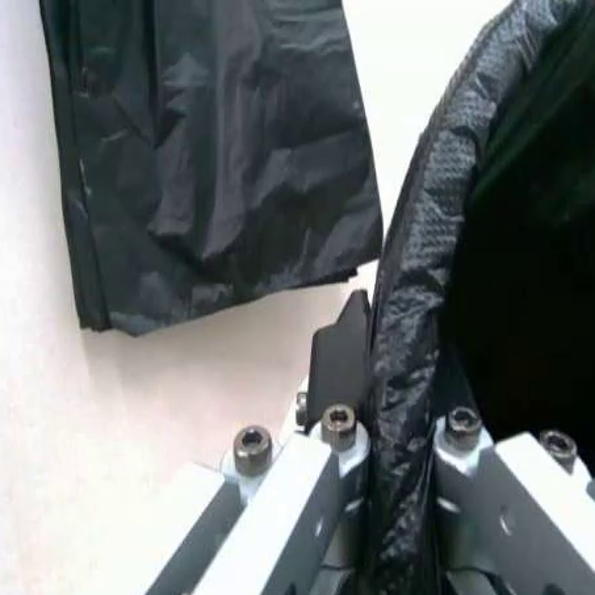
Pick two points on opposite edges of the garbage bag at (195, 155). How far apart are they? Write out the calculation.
Physical size ~ 28.6 cm
Opposite edges: (61, 170), (368, 136)
Size in pixels = sqrt((368 - 61)**2 + (170 - 136)**2) = 309 px
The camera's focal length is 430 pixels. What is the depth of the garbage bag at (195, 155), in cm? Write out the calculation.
Distance = focal length * physical size / size in pixels = 430 * 28.6 / 309 = 39.8 cm
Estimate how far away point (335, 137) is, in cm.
43.3
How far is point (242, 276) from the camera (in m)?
0.440
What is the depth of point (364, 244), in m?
0.444
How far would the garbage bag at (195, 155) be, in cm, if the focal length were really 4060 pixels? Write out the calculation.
Distance = focal length * physical size / size in pixels = 4060 * 28.6 / 309 = 375.8 cm
